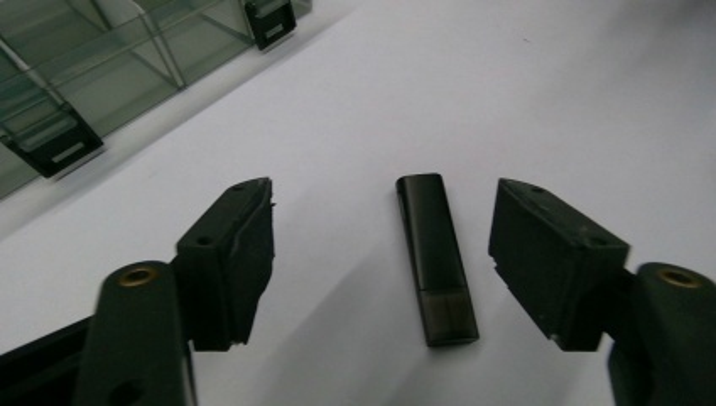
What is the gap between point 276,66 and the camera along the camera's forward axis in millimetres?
197

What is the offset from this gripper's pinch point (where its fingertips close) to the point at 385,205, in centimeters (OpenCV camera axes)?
(0.1, -0.7, 3.2)

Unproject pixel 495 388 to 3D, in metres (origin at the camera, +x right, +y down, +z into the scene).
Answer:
(0.041, 0.055, 0.109)

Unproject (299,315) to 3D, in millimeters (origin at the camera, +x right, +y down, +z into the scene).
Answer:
(-20, 37, 122)

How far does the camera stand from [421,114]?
17.3 cm

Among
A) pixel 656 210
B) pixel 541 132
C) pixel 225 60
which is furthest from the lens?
pixel 225 60

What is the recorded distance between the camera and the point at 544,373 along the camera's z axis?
110mm

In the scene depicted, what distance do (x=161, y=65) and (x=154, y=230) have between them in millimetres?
82

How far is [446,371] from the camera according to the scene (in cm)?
11.1

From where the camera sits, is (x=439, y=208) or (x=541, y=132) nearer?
(x=439, y=208)

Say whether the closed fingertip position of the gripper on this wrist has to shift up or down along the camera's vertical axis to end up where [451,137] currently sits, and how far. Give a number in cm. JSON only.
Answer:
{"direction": "up", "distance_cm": 3.7}

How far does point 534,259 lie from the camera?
0.08 metres

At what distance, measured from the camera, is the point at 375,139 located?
0.542 feet

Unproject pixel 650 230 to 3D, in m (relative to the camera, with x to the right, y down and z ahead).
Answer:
(0.110, 0.010, 0.136)

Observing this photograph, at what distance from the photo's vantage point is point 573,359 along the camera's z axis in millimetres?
112

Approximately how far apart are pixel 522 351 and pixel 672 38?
20.4 centimetres

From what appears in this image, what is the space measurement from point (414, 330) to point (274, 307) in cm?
4.7

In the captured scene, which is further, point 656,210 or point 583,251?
point 656,210

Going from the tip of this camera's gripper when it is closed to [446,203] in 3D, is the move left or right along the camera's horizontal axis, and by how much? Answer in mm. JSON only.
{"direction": "right", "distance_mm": 23}

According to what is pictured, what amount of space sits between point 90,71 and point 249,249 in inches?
4.96

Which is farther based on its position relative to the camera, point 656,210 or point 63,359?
point 656,210

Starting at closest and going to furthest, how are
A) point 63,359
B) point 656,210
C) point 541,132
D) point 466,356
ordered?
1. point 63,359
2. point 466,356
3. point 656,210
4. point 541,132

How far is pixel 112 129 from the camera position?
17.1cm

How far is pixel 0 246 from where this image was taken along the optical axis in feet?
0.46

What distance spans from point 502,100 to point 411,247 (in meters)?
0.10

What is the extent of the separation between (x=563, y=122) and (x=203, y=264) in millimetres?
166

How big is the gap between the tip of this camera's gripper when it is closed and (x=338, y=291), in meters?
0.03
